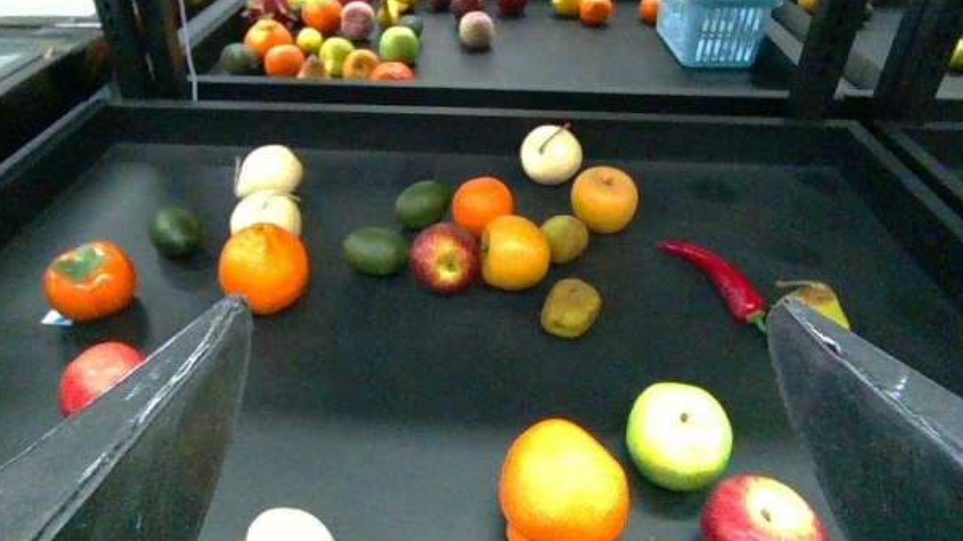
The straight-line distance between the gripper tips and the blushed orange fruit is 42 cm.
